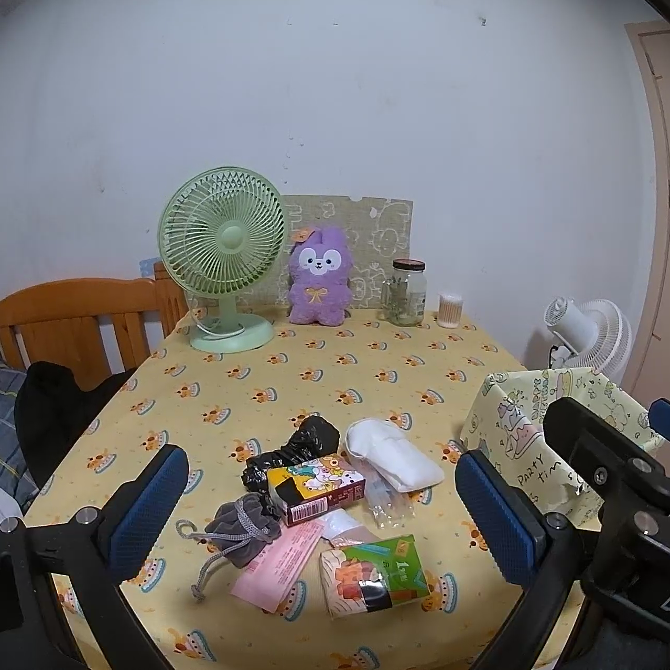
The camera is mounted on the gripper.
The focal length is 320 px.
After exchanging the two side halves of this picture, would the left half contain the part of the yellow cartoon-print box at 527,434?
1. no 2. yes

2

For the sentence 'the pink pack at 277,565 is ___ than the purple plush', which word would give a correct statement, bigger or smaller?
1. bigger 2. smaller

2

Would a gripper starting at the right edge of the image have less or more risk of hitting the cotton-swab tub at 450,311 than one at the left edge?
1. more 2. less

1

